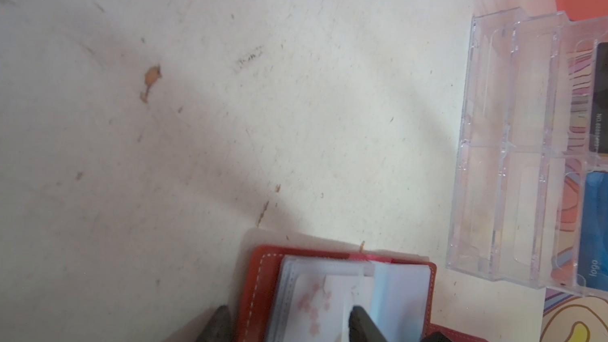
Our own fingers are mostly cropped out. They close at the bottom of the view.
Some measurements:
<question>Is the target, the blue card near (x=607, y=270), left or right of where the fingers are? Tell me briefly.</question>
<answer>Right!</answer>
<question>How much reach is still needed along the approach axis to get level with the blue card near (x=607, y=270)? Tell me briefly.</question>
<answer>Close to 9.2cm.</answer>
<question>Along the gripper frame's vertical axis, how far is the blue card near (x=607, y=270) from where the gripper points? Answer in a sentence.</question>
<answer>Move the gripper 7.3cm down.</answer>
